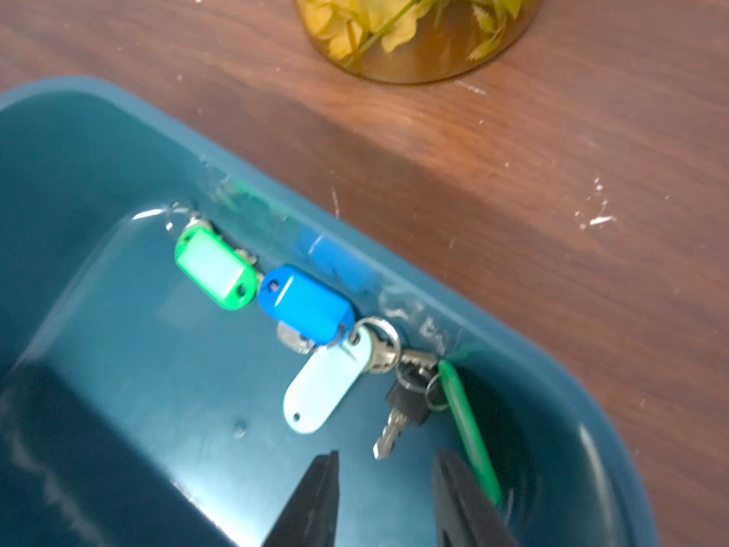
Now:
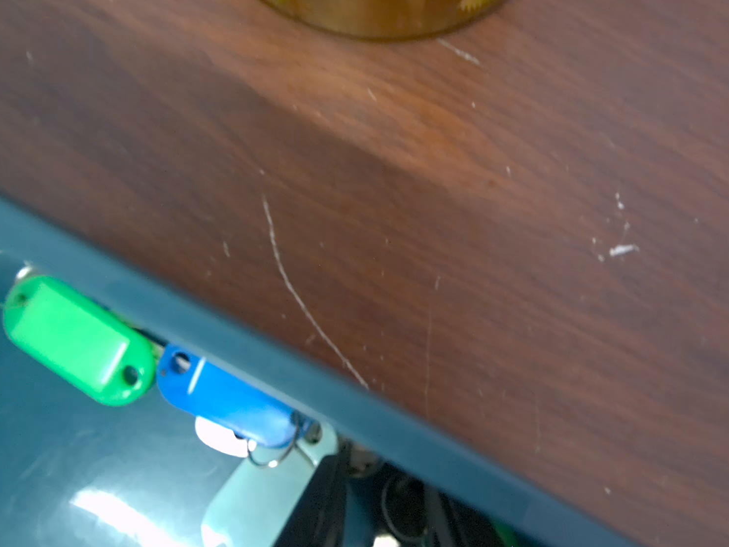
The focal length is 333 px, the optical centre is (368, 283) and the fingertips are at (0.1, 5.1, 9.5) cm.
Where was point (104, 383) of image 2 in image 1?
[225, 294]
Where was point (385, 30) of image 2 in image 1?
[418, 78]
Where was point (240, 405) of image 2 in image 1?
[306, 315]
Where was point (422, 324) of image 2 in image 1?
[439, 273]
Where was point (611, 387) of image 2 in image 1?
[593, 325]
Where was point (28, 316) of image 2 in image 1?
[188, 250]
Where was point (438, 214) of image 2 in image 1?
[453, 197]
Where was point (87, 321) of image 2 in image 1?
[221, 255]
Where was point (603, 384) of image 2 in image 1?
[586, 323]
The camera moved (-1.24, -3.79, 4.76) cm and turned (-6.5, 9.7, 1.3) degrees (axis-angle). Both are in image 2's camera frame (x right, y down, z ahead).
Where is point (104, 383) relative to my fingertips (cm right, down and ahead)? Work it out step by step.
Same point in image 1: (225, 294)
Lens distortion: small
Corrected for the turn = (225, 294) rotated by (6.5, -9.7, -1.3) degrees = (152, 260)
Shift in y = 260 - 383 = -123 px
Pixels from centre = 260 - 283 = -23 px
Depth = (focal length * move down - pixels from centre * move ahead) / shift = (333 * (-3.79) - (-23) * 4.76) / (-123) = (-1262.07 - (-109.48)) / (-123) = -1152.59 / (-123) = 9.4 cm
Right of the camera ~ -7.5 cm
Down from the camera ~ 2.6 cm
From the fingertips = (right, down, depth) - fingertips = (-7.5, 2.6, 9.4) - (0.1, 5.1, 9.5) = (-7.6, -2.5, -0.1) cm
Between the fingers? no
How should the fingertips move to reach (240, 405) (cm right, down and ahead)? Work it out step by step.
Same point in image 1: (306, 315)
Lens distortion: small
Corrected for the turn = (306, 315) rotated by (6.5, -9.7, -1.3) degrees = (246, 280)
Shift in y = 280 - 405 = -125 px
Pixels from centre = 280 - 283 = -3 px
Depth = (focal length * move down - pixels from centre * move ahead) / shift = (333 * (-3.79) - (-3) * 4.76) / (-125) = (-1262.07 - (-14.28)) / (-125) = -1247.79 / (-125) = 10.0 cm
Right of the camera ~ -3.9 cm
Down from the camera ~ 3.4 cm
From the fingertips = (right, down, depth) - fingertips = (-3.9, 3.4, 10.0) - (0.1, 5.1, 9.5) = (-4.0, -1.7, 0.5) cm
Between the fingers? maybe
